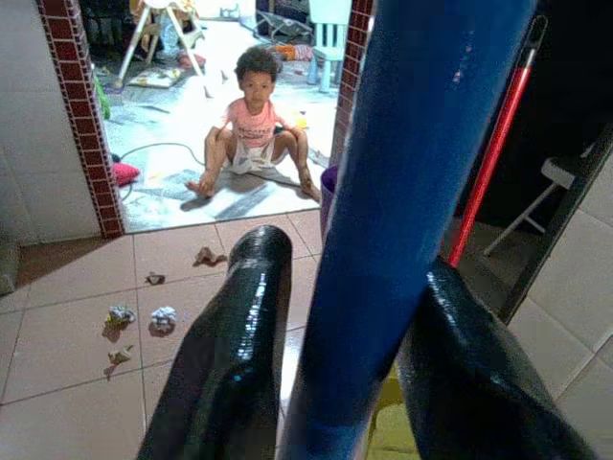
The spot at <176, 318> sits 101.3 centimeters from the camera.
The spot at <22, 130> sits 100.3 centimeters from the camera.
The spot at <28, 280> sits 104.4 centimeters from the camera.
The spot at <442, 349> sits 6.4 centimeters from the camera.
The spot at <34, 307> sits 98.6 centimeters from the camera.
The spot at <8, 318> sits 95.2 centimeters from the camera.
